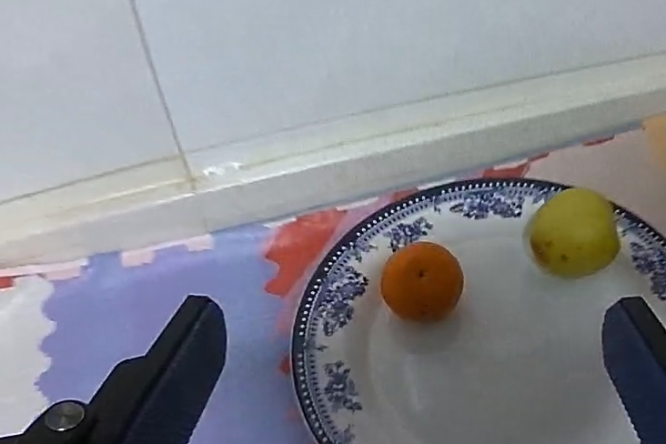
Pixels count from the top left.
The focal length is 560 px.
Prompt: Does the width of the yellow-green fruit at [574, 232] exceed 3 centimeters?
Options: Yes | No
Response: Yes

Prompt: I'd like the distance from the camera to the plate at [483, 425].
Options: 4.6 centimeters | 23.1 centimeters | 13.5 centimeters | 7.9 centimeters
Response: 23.1 centimeters

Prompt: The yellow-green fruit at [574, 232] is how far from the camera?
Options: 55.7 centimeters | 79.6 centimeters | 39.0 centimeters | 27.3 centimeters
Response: 27.3 centimeters

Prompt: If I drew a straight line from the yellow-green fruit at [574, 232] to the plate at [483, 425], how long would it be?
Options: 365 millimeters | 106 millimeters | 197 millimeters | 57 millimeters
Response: 106 millimeters

